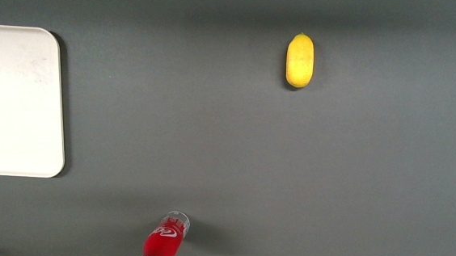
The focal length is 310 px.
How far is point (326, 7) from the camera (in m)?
0.547
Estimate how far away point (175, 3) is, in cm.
54.4
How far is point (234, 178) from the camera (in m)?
0.599
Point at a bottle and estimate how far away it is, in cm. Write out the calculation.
Location: (162, 242)
Opposite edges: (149, 235), (173, 255)
Size in the image = √((173 − 149)² + (255 − 235)²) = 31 px
Actual size ≈ 5.1 cm
Distance = focal length × actual size ÷ size in the image = 310 × 5.1 ÷ 31 = 51.0 cm
